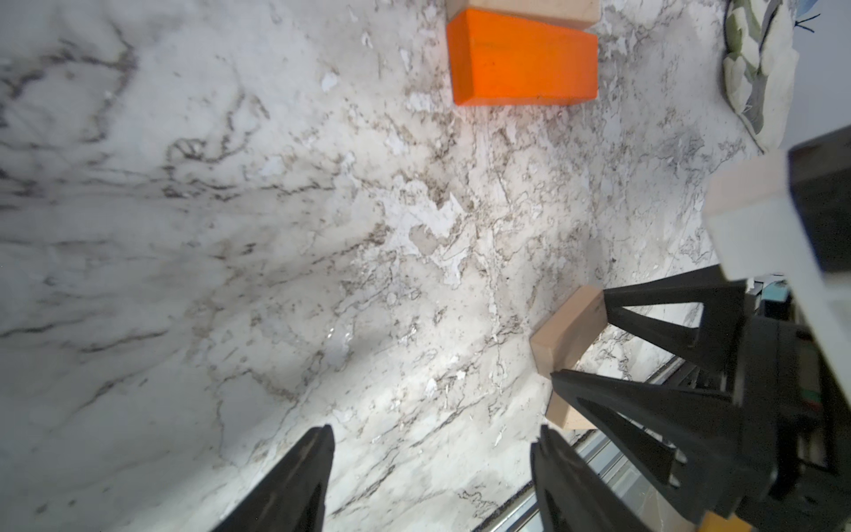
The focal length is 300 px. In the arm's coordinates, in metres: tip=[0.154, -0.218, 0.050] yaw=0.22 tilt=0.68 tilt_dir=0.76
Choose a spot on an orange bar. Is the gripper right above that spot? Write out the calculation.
Orange bar: pixel (519, 60)
Where the gripper would land: (376, 386)
Gap right in the image ≈ 0.060 m
Gap up in the image ≈ 0.128 m
Image right, in the arm's axes = (cos(yaw), sin(yaw)) = (cos(0.22), sin(0.22)) = (0.976, 0.218)
Image up, in the arm's axes = (-sin(yaw), cos(yaw)) = (-0.218, 0.976)
Move = gap right × image right + gap up × image up = 0.060 × (0.976, 0.218) + 0.128 × (-0.218, 0.976) = (0.031, 0.138) m
New position = tip + move = (0.154, -0.218) + (0.031, 0.138) = (0.185, -0.080) m
Length of the move = √(0.031² + 0.138²) = 0.141 m
Lined up (within 0.02 m)? 0.141 ≥ 0.02, so no
